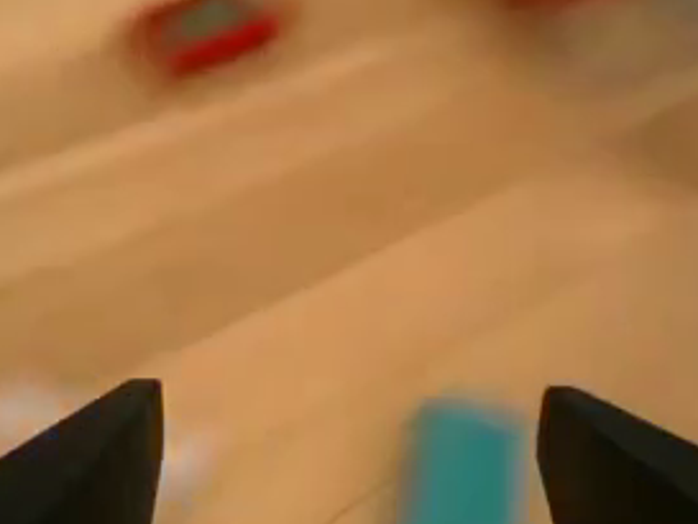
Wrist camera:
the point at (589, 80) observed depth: 42.1cm
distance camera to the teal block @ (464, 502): 26.7cm
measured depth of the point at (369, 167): 35.2cm
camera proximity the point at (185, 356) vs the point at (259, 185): The point at (185, 356)
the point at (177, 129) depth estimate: 33.4cm
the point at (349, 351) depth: 30.2cm
